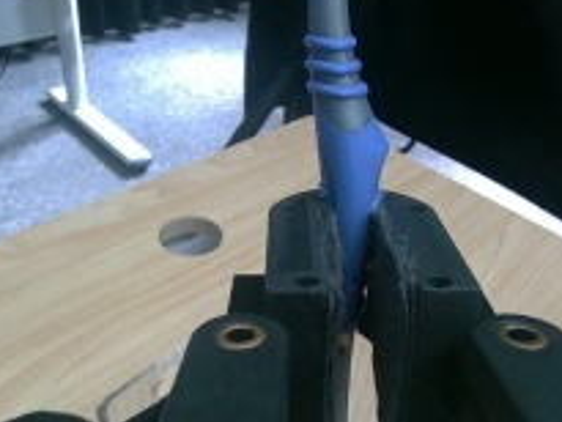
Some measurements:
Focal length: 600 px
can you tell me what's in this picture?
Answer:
a black robot gripper is holding a blue and grey handle upright over a light wood table with a round hole in it, with grey carpet and a white metal leg behind.
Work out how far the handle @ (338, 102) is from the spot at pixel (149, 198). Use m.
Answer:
Approx. 0.43 m
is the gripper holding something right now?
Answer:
yes, there's something held between its jaws.
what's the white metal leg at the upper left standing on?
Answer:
it's standing on the grey carpet.
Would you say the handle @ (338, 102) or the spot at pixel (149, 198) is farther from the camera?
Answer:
The spot at pixel (149, 198)
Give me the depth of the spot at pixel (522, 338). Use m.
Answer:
Approx. 0.07 m
